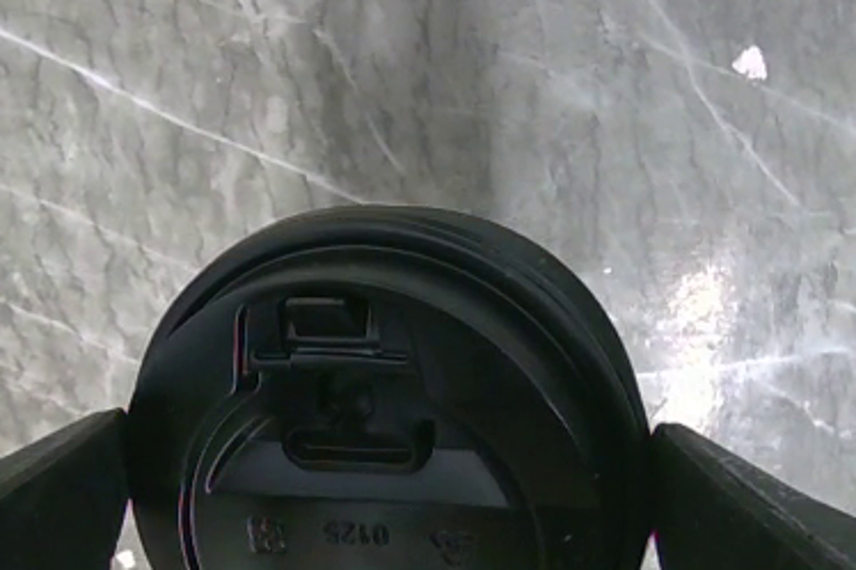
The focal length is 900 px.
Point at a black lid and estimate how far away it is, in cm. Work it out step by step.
Position in the image: (387, 440)
Endpoints: (131, 469), (642, 469)
Apparent size = 642 − 131 = 511 px
Actual size ≈ 8.1 cm
Depth = focal length × actual size / apparent size = 900 × 8.1 / 511 = 14.3 cm
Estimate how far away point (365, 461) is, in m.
0.136
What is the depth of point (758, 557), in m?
0.101
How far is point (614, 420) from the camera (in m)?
0.133
